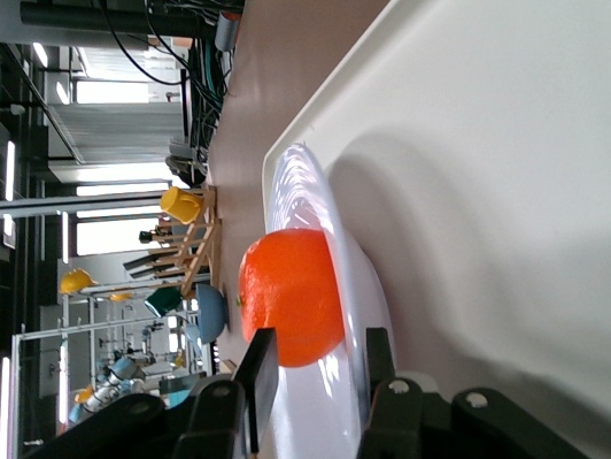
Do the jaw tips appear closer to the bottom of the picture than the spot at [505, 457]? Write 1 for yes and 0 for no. 0.
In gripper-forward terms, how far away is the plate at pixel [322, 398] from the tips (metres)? The plate at pixel [322, 398] is 0.09 metres ahead.
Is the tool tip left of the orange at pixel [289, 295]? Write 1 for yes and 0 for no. 0
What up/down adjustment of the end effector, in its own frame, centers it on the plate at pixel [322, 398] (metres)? Go 0.08 metres down.
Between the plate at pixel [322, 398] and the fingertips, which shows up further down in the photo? The plate at pixel [322, 398] is further down in the photo.
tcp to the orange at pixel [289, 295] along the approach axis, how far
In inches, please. Looks like 2 inches.
